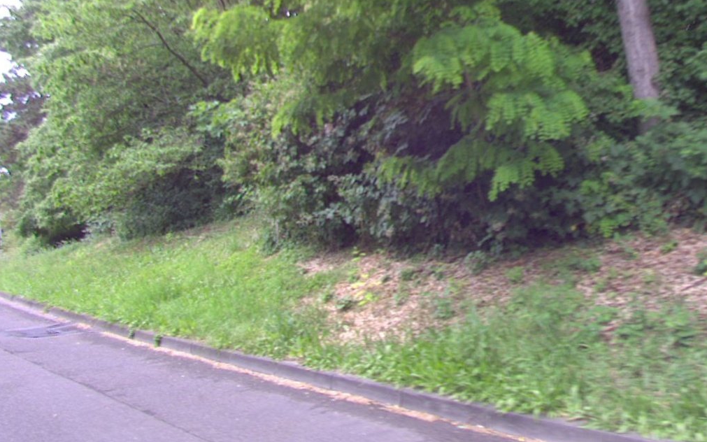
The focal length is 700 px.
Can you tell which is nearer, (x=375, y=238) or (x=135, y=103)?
(x=375, y=238)

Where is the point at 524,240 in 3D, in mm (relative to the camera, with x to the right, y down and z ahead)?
(2032, 231, 8121)

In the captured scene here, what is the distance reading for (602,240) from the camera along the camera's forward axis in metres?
7.50

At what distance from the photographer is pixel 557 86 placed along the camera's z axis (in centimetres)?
711

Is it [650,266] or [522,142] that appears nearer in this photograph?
[650,266]

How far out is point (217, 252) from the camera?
15785 millimetres

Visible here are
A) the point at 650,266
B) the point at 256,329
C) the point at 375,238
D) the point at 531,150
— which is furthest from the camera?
the point at 375,238

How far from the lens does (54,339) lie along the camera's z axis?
1158cm

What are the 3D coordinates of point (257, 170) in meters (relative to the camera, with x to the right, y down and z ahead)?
(-1.44, -0.75, 11.24)

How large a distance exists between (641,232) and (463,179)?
2.07 m

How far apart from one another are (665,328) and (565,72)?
3.03 m

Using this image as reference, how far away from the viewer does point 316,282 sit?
1012 cm

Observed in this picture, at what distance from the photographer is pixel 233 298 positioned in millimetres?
10155

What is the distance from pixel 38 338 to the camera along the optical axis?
12212mm

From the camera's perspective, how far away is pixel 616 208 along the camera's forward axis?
723 centimetres

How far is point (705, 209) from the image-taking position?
6786 mm

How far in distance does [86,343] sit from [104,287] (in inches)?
202

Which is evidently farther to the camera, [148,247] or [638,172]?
[148,247]

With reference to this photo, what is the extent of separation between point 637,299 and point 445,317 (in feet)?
6.75

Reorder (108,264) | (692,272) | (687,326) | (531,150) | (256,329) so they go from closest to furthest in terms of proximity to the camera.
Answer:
(687,326), (692,272), (531,150), (256,329), (108,264)

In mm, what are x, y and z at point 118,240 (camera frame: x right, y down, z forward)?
(-7416, 594, 24097)

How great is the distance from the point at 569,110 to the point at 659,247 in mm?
1681

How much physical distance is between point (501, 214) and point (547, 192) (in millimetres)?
628
